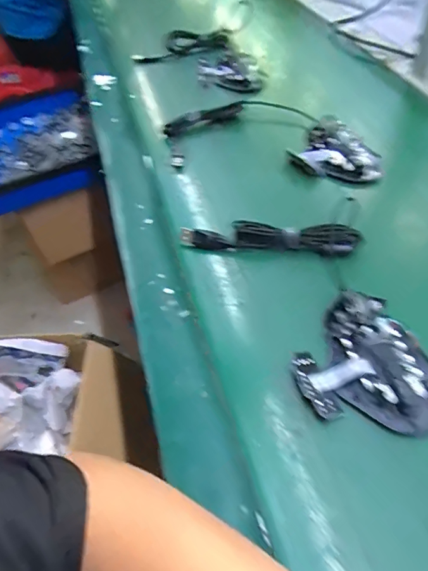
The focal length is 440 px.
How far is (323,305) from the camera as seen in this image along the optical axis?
377 millimetres

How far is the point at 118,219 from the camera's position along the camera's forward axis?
46.4 cm

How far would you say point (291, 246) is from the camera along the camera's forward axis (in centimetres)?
42.4

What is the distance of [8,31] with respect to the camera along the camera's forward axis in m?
1.340

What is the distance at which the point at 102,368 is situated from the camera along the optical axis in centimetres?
77.4

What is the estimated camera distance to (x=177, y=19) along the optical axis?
3.634ft

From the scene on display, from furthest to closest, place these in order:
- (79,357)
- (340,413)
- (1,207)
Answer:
(1,207)
(79,357)
(340,413)

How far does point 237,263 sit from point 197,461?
0.189 meters

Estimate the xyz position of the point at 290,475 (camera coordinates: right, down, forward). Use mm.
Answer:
(51, 126, 294)

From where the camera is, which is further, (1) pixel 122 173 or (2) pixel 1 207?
(2) pixel 1 207

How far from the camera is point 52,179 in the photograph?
1.051 meters

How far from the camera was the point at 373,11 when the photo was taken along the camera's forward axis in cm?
82.0

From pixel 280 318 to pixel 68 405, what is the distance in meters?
0.476

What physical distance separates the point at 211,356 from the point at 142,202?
22.5 cm

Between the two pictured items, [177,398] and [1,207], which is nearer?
[177,398]

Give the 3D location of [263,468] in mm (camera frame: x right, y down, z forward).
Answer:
(33, 122, 296)

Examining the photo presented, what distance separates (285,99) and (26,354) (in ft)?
1.992

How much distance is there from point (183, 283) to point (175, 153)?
191 mm

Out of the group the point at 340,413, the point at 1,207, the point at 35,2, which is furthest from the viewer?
the point at 35,2

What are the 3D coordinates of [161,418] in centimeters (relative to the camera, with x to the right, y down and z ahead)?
(-3.8, 9.6, 32.2)

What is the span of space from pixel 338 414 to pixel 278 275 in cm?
14.2

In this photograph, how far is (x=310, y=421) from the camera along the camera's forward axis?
1.031 feet

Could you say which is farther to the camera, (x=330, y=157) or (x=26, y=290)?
(x=26, y=290)
